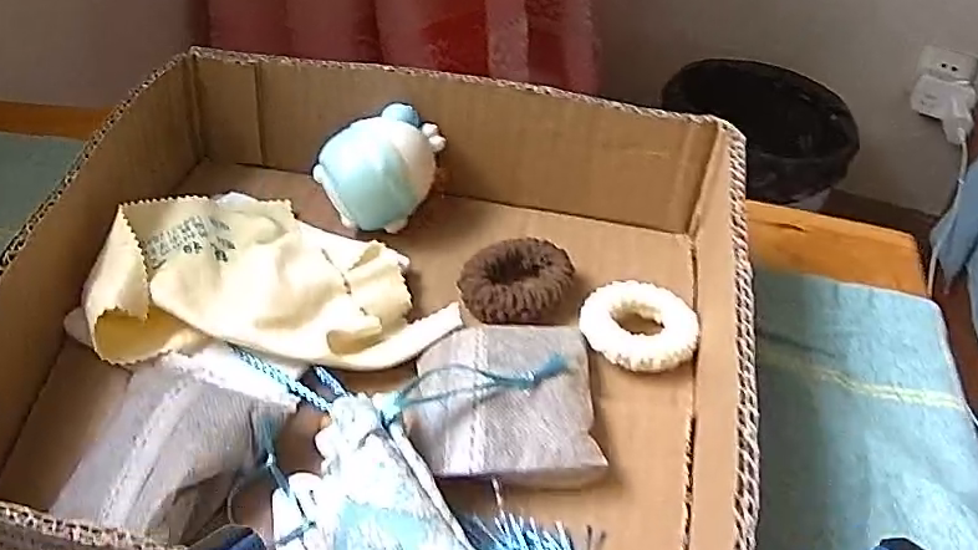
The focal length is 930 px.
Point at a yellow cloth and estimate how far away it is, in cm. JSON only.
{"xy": [227, 289], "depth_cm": 34.2}
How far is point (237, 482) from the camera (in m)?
0.291
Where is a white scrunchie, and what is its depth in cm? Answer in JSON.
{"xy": [637, 326], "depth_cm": 38.1}
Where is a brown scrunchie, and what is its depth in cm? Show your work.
Location: (516, 279)
Edge pixels: (458, 280), (576, 280)
Apparent span = 576 - 458 = 118 px
True span ~ 4.8 cm
Depth = focal length * true span / apparent span = 930 * 4.8 / 118 = 37.8 cm
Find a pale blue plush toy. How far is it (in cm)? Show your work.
Location: (378, 178)
Edge pixels: (338, 215), (420, 117)
Apparent span = sqrt((420 - 338)**2 + (215 - 117)**2) = 128 px
True span ~ 5.5 cm
Depth = focal length * true span / apparent span = 930 * 5.5 / 128 = 40.0 cm
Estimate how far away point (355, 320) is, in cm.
34.1
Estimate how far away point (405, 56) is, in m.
0.839
